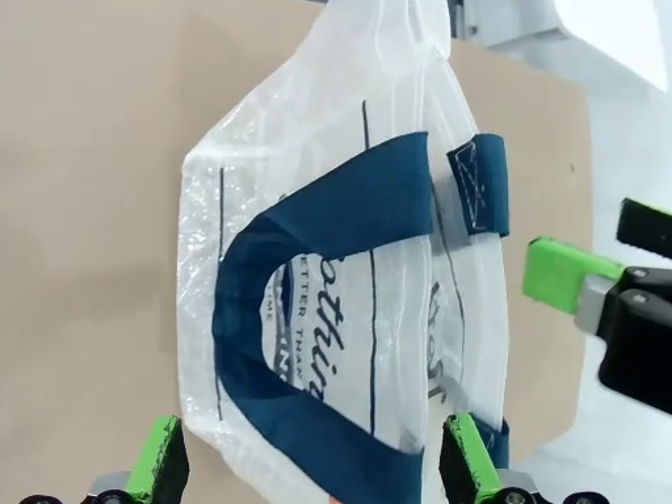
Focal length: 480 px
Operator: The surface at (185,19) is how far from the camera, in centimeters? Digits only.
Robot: 40.2
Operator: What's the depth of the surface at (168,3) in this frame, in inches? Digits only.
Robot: 15.4
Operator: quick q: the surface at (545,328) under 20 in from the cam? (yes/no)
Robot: no
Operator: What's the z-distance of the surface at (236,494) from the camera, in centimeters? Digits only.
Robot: 41.9
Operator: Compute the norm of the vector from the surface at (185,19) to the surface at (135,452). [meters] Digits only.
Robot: 0.401
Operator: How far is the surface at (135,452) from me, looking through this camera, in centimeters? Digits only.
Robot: 36.6
